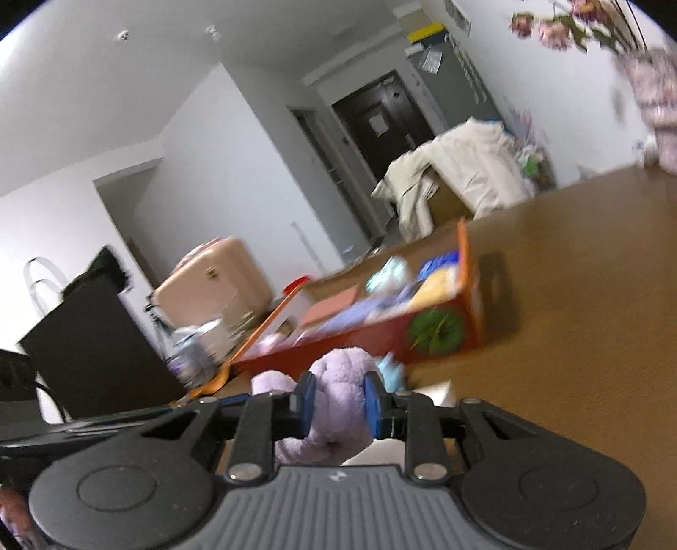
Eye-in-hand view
> closest to cam between the pink suitcase at (212, 287) and point (528, 322)?
Point (528, 322)
> Give the 3D distance separating point (228, 46) and the pink suitcase at (212, 287).
2839 millimetres
> What's the distance from my viewpoint to point (228, 46)?
2072 millimetres
> Could you estimate how far point (260, 156) is from the camera?
2736 millimetres
> Tell me which of point (353, 435) and point (191, 284) is more distant from the lens.
Point (191, 284)
> Depth to point (591, 306), please.
237 millimetres
> Q: distance between point (191, 284) and point (591, 306)?
824 millimetres
